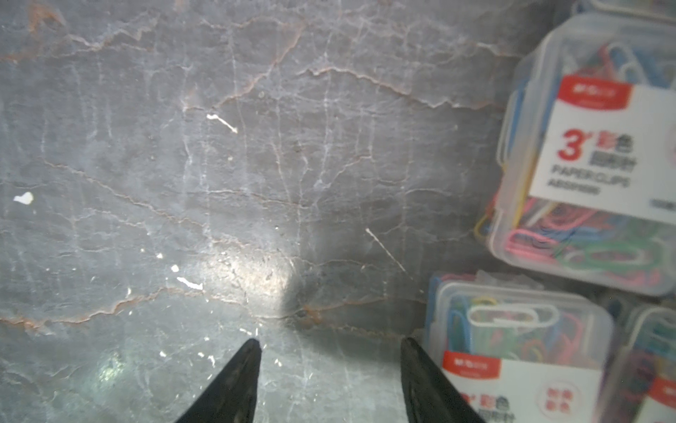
Query: Which one's further back, the spot at pixel x=131, y=190 or the spot at pixel x=479, y=58?
Result: The spot at pixel x=131, y=190.
Query: Tell me the distance from the viewpoint to the spot at pixel x=275, y=31.
Result: Approximately 9.8 cm.
Query: Camera-to-spot at pixel x=123, y=323 range?
Result: Approximately 12.4 cm.
Query: Say the depth of the spot at pixel x=340, y=310.
Result: Approximately 10.8 cm.
Query: Which is farther away in this picture, the spot at pixel x=384, y=403 or the spot at pixel x=91, y=373?
Result: The spot at pixel x=91, y=373.
Query: what's the real distance the spot at pixel x=479, y=58 to the spot at pixel x=384, y=403
Result: Approximately 14.3 cm.
